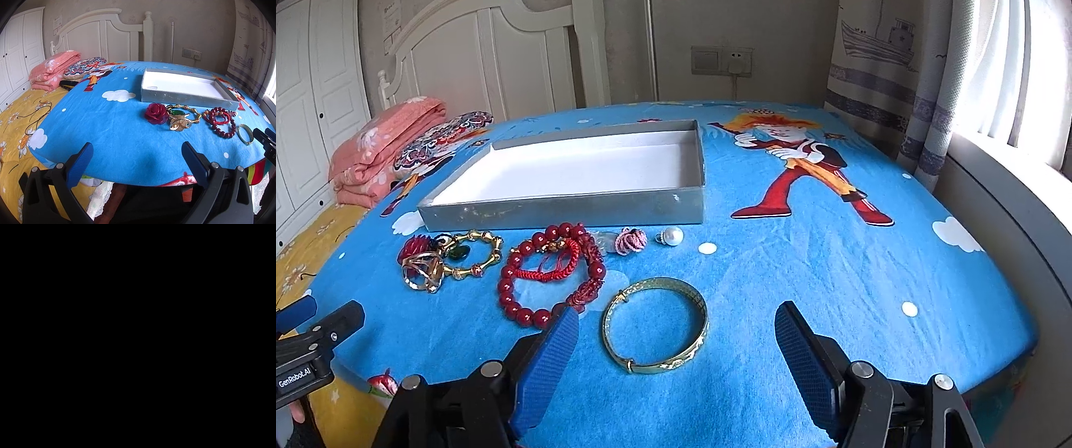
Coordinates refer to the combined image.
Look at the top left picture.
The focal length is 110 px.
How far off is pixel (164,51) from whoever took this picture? Estimated at 80 cm.
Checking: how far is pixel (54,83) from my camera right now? Approximately 73 cm.
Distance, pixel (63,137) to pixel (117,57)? ~95 cm
